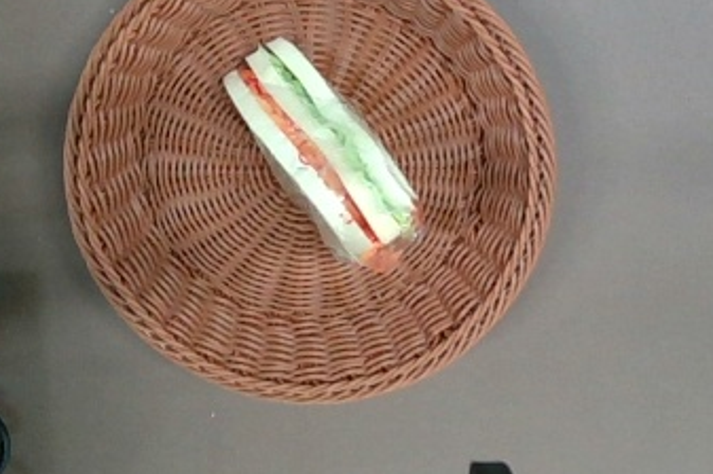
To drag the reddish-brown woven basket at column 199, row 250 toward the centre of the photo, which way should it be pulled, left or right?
right
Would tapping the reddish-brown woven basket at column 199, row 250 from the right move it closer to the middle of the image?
no
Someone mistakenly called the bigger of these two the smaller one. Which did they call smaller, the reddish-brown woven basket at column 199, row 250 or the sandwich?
the reddish-brown woven basket
